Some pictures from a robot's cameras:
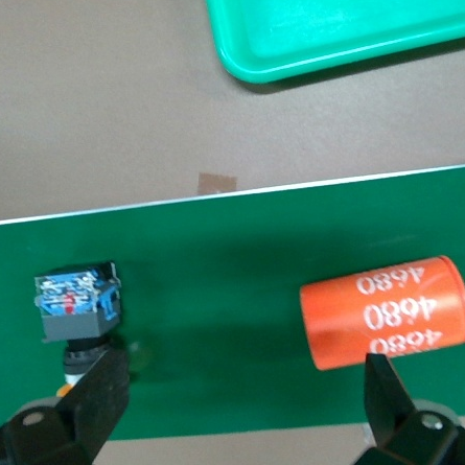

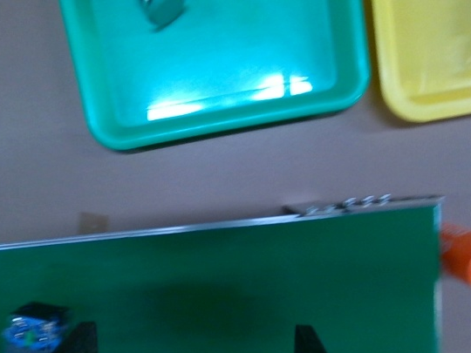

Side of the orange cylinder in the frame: right.
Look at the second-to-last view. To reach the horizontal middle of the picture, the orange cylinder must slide left.
